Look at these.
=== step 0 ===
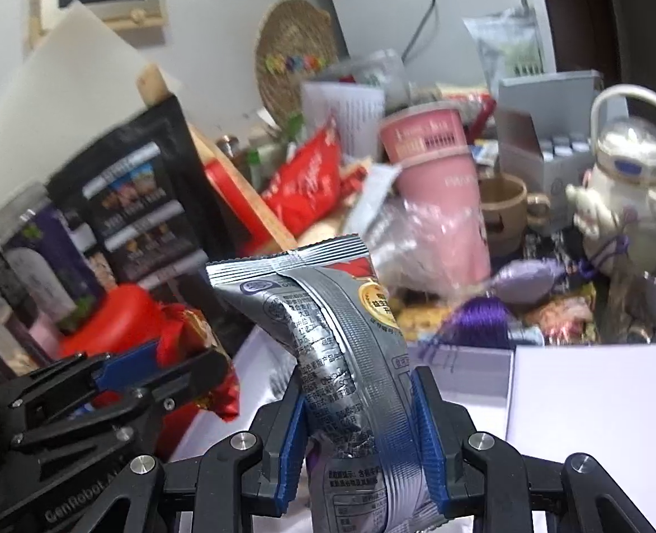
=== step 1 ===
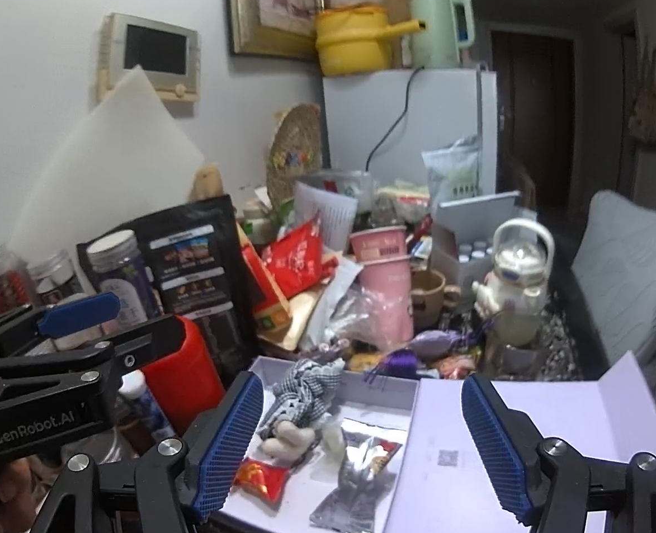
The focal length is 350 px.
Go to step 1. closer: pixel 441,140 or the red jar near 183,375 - the red jar near 183,375
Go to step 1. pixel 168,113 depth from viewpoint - 0.527 m
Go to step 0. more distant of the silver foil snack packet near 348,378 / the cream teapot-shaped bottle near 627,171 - the cream teapot-shaped bottle
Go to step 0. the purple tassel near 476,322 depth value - 0.221 m
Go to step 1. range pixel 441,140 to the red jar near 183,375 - 0.874 m
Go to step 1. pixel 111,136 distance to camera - 0.429 m
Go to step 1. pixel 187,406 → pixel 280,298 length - 0.187 m
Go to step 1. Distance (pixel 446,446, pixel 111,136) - 0.606 m
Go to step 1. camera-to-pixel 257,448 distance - 0.382 m
